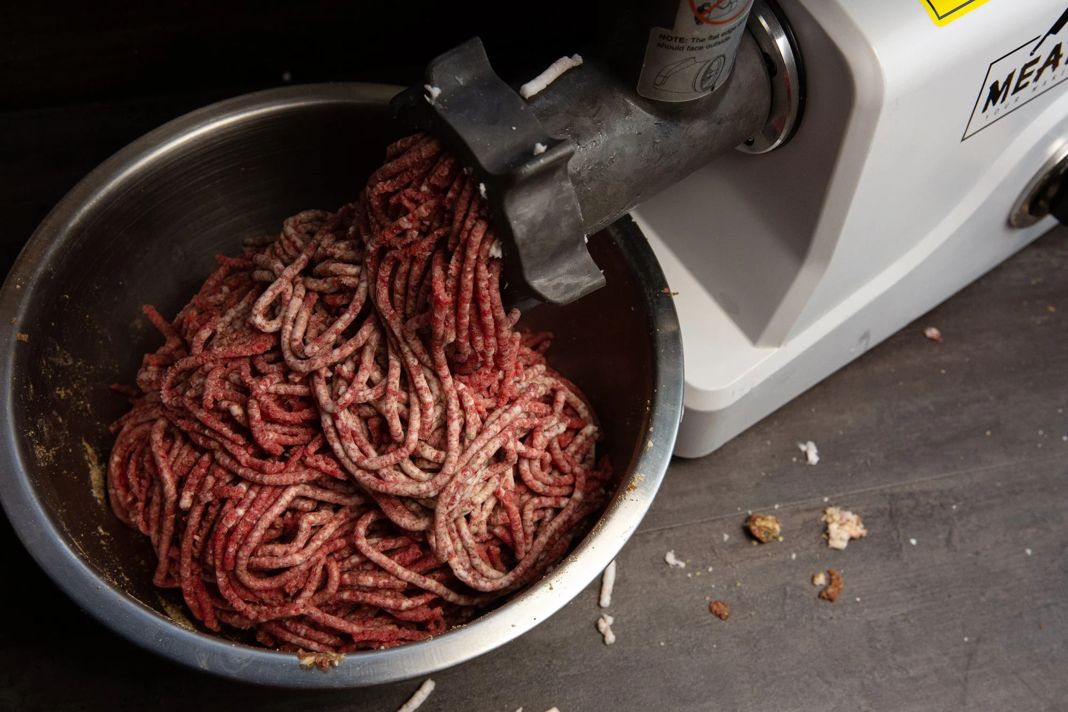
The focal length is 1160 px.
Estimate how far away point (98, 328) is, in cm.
48.9
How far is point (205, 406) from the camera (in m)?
0.448
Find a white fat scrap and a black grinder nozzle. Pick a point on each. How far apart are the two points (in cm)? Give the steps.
White fat scrap: pixel (549, 75), depth ~ 38.8 cm
Black grinder nozzle: pixel (509, 172), depth ~ 36.0 cm
Offset in the image plane ~ 3.9 cm
Depth offset = 38.8 - 36.0 = 2.8 cm
Straight-line distance = sqrt(offset in the image plane**2 + depth offset**2) = sqrt(3.9**2 + 2.8**2) = 4.8 cm
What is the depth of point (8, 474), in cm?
41.8
